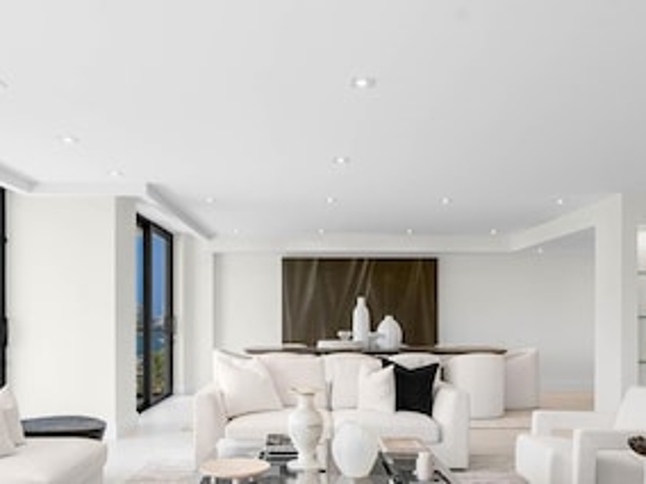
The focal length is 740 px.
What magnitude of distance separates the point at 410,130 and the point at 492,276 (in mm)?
7403

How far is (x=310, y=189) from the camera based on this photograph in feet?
23.9

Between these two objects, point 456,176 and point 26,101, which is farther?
point 456,176

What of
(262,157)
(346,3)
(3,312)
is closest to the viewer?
(346,3)

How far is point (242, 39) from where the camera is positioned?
3.32 metres

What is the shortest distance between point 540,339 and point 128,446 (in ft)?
24.2

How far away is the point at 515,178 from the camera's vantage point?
6567 mm

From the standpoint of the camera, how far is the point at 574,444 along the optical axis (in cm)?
421

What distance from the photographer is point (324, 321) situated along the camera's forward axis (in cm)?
1172

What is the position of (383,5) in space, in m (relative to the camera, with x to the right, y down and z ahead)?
(0.24, -0.90, 2.94)

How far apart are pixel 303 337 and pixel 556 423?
6.94 meters

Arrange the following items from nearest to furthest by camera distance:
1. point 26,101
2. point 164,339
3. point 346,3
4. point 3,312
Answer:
point 346,3 < point 26,101 < point 3,312 < point 164,339

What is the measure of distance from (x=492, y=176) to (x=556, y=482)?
2.92 metres

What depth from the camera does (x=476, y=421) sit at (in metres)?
7.60

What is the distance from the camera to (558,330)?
1182 cm

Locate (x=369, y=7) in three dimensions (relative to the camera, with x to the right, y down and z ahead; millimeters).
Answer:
(185, -894, 2966)

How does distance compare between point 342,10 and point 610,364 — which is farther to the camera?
point 610,364

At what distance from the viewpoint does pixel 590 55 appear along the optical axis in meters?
3.48

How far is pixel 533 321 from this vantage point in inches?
465

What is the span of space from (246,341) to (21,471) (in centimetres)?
812

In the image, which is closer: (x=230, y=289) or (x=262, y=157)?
(x=262, y=157)

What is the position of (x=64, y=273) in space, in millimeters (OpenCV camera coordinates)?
(-2460, 324, 7174)

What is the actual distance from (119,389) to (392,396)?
2776 mm
